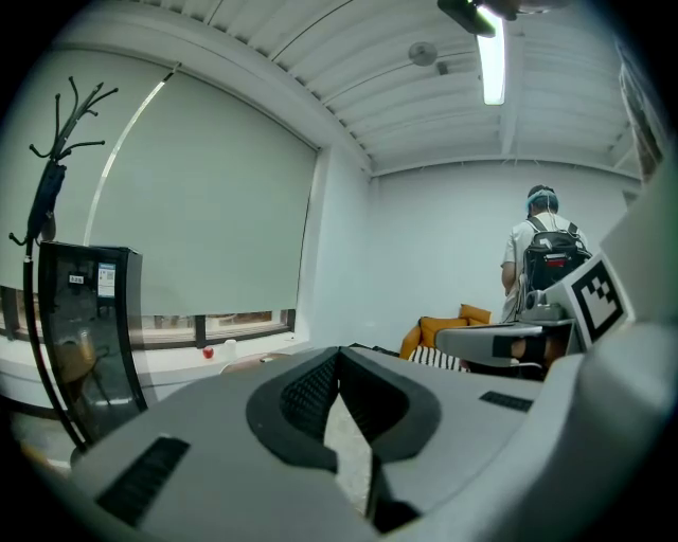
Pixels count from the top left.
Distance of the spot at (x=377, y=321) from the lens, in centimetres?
216.9
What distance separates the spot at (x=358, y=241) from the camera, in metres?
2.152
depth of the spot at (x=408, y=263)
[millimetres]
2026
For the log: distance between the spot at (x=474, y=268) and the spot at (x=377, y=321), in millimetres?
1419
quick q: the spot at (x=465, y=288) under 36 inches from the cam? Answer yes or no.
no
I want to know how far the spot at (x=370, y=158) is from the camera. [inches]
85.0
